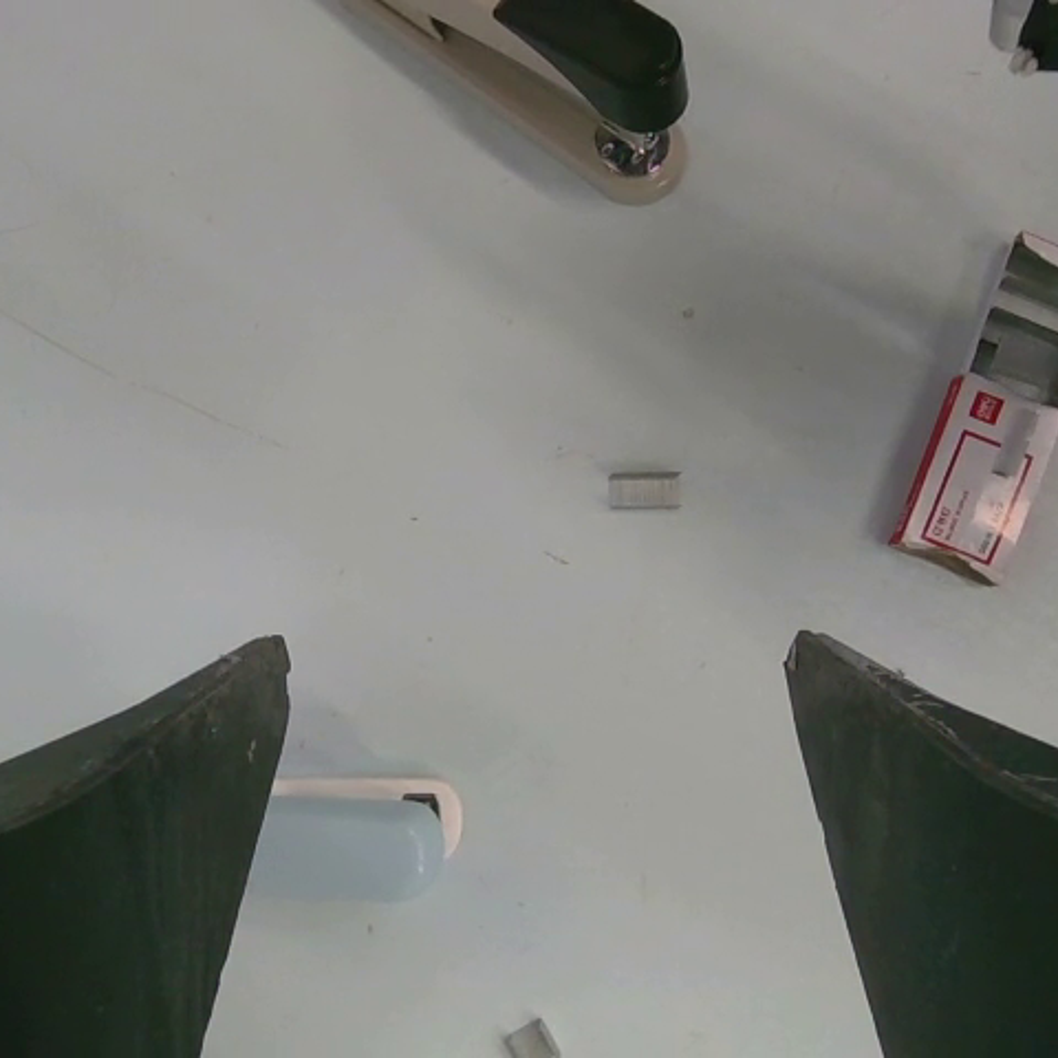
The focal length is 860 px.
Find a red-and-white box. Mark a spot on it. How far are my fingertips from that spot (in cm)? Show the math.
Where the fingertips would meet: pixel (534, 638), depth ≈ 14.9 cm
Red-and-white box: pixel (990, 446), depth ≈ 30.9 cm
Ahead = object depth - fingertip depth = 30.9 - 14.9 = 16.0 cm
Right of the fingertips ≈ 16.3 cm
Down from the fingertips ≈ -5.0 cm
Total distance = sqrt(ahead^2 + right^2 + down^2) = sqrt(16.0^2 + 16.3^2 + (-5.0)^2) = 23.4 cm
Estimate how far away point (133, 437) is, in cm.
32.8
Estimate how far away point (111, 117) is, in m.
0.335
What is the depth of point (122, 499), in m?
0.327
